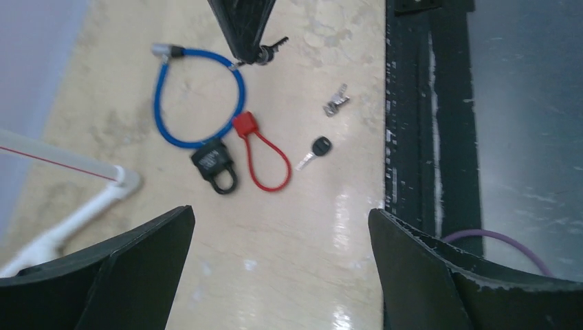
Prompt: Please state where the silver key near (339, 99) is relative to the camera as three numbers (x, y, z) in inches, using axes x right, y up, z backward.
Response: (2.6, 4.1, -17.7)

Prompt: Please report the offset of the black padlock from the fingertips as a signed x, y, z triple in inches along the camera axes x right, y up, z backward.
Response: (-4.6, 1.3, -11.9)

